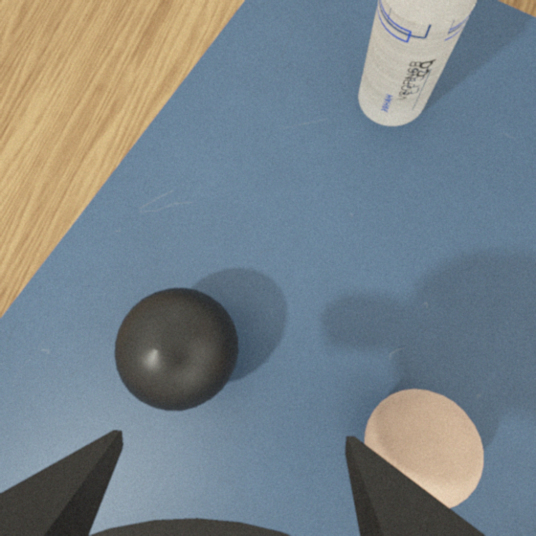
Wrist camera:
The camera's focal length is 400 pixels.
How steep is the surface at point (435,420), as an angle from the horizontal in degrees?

36°

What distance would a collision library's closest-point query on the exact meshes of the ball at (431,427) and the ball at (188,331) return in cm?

7.7 centimetres

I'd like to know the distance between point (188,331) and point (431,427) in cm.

12.2 centimetres

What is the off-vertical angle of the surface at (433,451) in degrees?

81°

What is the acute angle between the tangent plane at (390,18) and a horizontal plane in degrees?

90°

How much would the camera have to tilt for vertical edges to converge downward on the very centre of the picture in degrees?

13°

